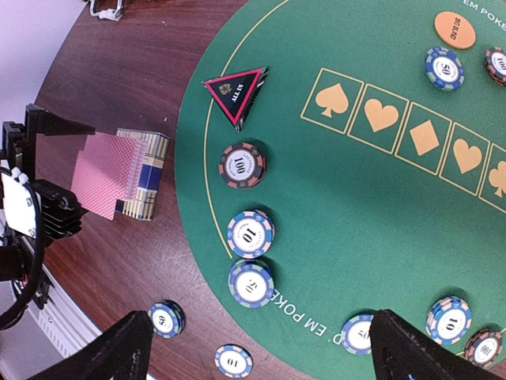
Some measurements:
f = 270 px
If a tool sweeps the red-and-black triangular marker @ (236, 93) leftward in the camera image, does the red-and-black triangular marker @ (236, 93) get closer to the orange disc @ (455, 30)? no
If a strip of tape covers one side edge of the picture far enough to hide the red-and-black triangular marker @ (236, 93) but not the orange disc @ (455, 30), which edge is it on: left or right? left
